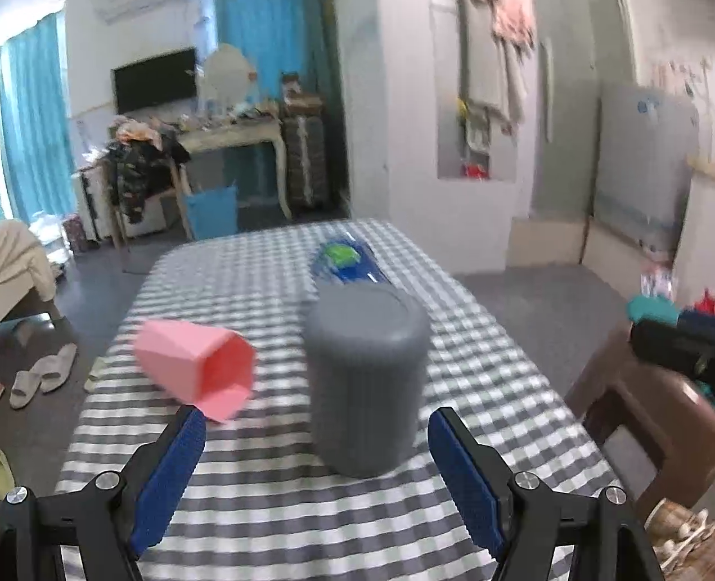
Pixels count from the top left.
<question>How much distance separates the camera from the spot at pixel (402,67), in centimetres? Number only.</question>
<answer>109.2</answer>
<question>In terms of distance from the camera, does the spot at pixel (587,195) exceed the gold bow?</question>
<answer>Not visible.</answer>
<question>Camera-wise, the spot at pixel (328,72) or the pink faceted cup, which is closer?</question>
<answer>pink faceted cup</answer>
